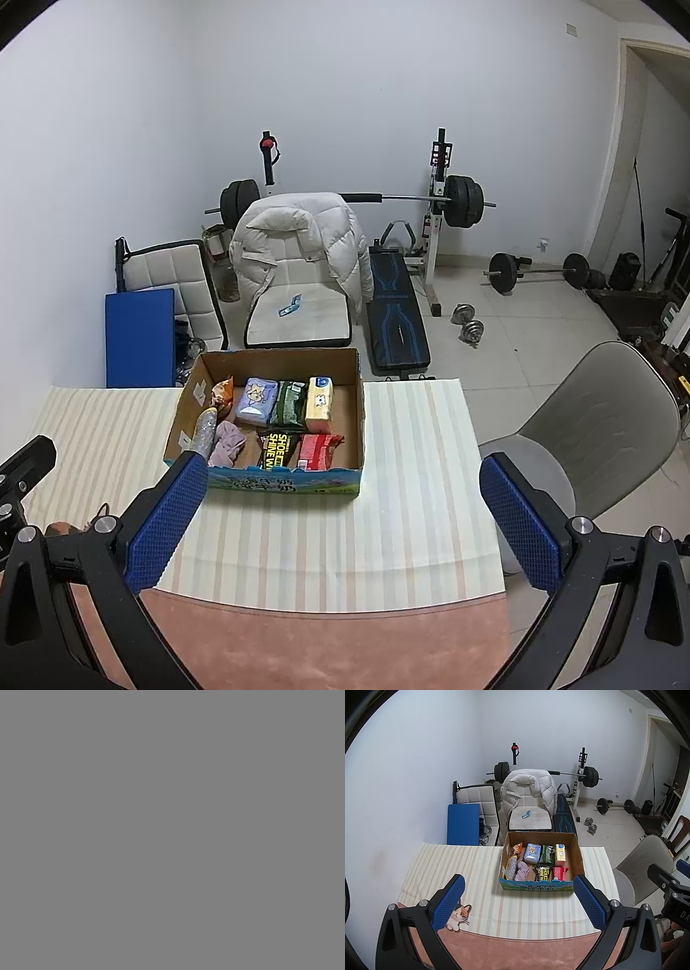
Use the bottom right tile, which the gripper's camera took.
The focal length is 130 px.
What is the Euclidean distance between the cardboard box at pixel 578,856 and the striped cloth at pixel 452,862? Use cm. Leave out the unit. 64.4
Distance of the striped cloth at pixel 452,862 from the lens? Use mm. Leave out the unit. 654
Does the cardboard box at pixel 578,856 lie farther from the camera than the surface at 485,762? Nope
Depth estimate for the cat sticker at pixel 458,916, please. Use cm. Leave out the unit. 45.2
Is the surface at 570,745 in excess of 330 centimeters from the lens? Nope
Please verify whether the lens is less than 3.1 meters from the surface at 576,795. Yep
